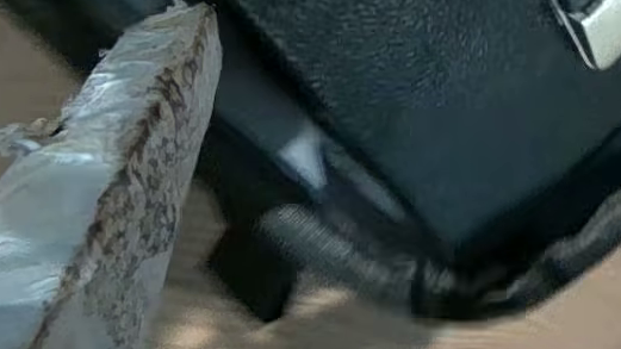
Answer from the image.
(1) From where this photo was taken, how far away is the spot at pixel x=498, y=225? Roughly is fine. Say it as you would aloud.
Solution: Ten inches
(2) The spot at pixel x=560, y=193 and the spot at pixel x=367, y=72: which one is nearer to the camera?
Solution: The spot at pixel x=367, y=72
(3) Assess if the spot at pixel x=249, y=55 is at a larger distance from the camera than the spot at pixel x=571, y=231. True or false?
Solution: False
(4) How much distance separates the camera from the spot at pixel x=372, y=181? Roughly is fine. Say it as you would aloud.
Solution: Nine inches
